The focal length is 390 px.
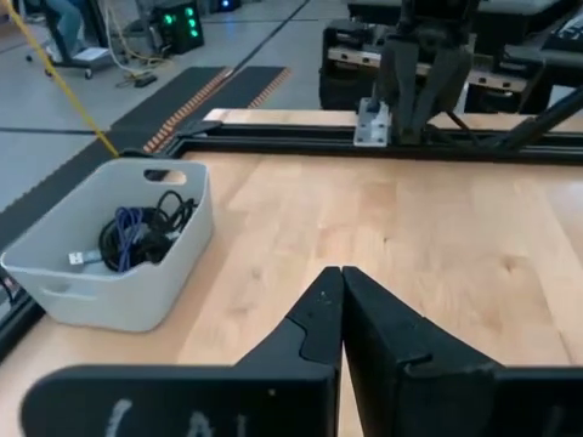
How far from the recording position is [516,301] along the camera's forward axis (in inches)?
14.54

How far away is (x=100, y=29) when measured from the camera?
4.22 meters

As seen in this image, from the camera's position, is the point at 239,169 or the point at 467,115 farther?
the point at 467,115

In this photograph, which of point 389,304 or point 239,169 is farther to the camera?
point 239,169

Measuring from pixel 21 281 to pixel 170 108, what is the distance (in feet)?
9.81

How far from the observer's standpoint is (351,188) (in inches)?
21.50

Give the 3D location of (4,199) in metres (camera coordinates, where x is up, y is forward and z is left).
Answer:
(0.106, 2.242, 1.617)

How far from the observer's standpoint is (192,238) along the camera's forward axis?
1.402 ft

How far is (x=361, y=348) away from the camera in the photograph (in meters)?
0.08

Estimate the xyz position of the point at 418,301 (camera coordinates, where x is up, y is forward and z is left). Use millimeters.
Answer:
(-81, 380, -124)

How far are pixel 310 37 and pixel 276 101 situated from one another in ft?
6.33

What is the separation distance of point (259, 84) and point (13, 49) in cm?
368.6

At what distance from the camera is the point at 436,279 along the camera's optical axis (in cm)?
40.1

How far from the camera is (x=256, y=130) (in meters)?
0.69

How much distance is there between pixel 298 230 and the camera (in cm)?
48.4

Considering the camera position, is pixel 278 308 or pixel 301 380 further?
pixel 278 308

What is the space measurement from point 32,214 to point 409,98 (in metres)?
2.28
